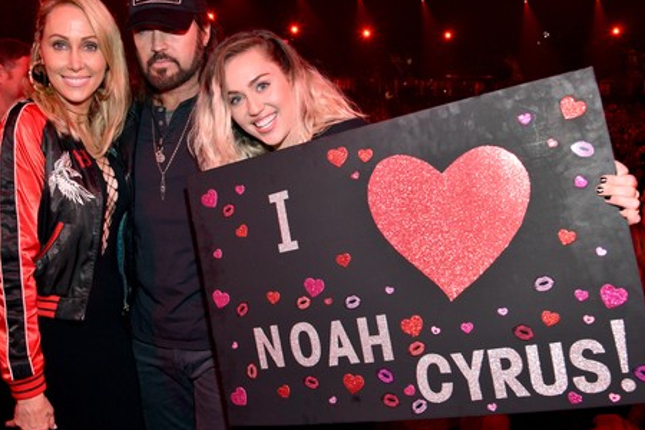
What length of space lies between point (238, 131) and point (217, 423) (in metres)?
0.95

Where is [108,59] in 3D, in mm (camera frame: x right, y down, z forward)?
(-707, -513, 2045)

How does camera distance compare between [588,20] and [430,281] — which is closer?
[430,281]

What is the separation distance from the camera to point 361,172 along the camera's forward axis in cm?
148

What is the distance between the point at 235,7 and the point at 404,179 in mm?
17414

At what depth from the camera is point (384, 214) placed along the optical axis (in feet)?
4.87

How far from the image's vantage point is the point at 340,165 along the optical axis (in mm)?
1495

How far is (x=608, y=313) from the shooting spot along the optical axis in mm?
1315

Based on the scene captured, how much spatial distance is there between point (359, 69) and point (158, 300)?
59.7 ft

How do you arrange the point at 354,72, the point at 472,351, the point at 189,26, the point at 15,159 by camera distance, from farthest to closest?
the point at 354,72
the point at 189,26
the point at 15,159
the point at 472,351

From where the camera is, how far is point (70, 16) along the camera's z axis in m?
1.96

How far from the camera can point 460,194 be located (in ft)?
4.64

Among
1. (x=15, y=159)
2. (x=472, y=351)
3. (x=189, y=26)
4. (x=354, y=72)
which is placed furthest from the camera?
(x=354, y=72)

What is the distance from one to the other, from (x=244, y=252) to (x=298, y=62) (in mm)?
707

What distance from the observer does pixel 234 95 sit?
6.34 feet

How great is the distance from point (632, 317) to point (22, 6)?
42.5ft

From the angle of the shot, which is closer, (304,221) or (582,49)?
(304,221)

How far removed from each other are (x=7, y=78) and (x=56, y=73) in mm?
1613

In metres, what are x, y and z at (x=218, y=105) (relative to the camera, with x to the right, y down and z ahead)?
(-0.33, -0.35, 2.01)

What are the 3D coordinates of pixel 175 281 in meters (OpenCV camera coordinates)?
(-0.48, 0.22, 2.04)

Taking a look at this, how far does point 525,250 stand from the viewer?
1.37 metres

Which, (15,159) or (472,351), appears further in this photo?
(15,159)

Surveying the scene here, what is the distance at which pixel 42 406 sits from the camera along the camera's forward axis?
1.75m
